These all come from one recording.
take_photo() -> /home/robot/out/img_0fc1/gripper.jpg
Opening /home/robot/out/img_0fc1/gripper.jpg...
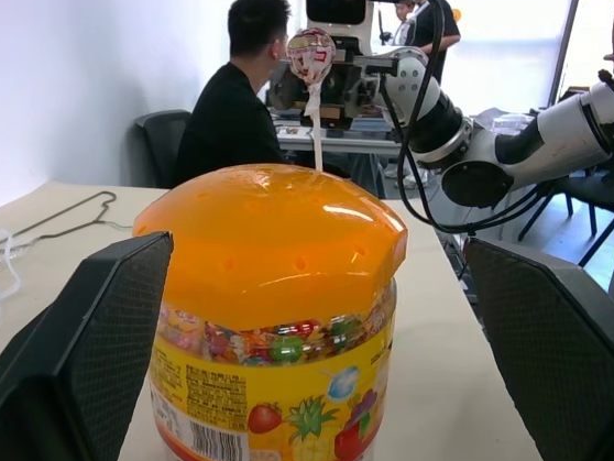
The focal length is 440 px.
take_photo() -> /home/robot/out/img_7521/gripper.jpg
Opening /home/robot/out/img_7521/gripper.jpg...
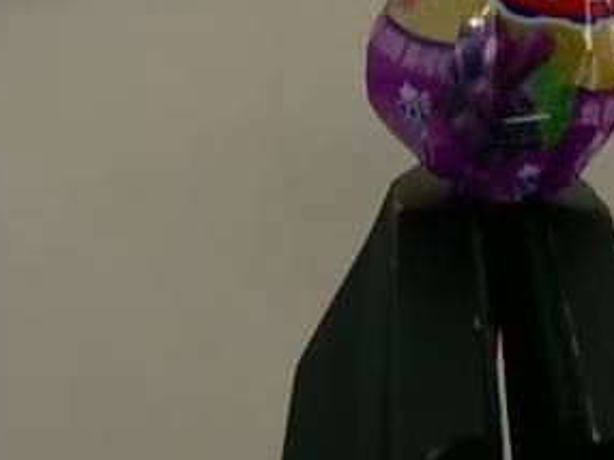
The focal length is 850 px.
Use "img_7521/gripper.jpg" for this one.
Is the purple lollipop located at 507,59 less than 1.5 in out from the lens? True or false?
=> False.
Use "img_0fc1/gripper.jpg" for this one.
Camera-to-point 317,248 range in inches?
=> 6.8 in.
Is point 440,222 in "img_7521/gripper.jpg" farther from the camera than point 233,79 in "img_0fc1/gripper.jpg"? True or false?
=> False.
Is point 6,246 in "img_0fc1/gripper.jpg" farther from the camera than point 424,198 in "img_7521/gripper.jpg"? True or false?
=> True.
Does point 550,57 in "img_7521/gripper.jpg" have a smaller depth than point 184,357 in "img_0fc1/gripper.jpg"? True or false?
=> True.
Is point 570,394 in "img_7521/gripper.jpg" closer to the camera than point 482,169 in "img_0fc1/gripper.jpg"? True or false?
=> True.
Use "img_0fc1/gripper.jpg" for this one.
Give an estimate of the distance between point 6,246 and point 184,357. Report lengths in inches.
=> 21.8 in.
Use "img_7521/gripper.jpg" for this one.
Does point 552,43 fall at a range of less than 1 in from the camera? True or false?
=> False.
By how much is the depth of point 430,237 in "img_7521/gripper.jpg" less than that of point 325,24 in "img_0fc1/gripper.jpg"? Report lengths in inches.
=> 8.5 in.
